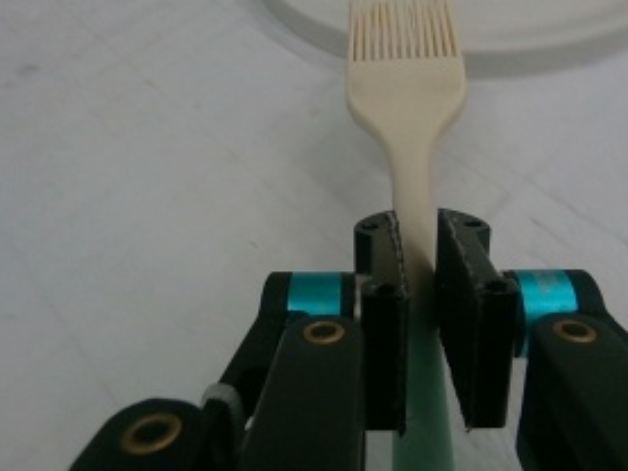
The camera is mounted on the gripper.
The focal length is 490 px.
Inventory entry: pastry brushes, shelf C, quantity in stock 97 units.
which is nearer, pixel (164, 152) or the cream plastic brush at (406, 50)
the cream plastic brush at (406, 50)

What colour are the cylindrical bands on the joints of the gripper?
The bands on the gripper's joints are a metallic turquoise blue.

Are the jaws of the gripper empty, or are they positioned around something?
The jaws are positioned around the handle of a brush-like utensil.

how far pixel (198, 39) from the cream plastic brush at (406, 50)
11.9 cm

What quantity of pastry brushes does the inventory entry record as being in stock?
The inventory entry records 97 units in stock.

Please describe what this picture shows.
A black robotic gripper with blue bands has its jaws around the handle of a cream and green brush-like utensil, above a pale surface with part of a white rounded object at the top.

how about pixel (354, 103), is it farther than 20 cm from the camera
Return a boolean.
false

